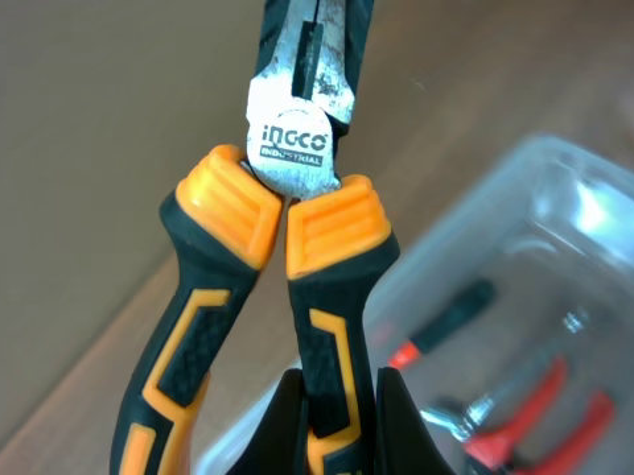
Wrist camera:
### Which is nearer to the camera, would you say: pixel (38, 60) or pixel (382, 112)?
Pixel (38, 60).

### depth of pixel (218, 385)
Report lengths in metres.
0.387 meters.

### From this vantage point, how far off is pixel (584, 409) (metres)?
0.280 meters.

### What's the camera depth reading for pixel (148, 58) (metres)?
0.348 meters.

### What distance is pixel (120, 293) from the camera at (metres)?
0.448 meters.

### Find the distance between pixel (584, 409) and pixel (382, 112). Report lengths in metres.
0.322 meters.

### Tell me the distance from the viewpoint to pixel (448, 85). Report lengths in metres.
0.434 meters.

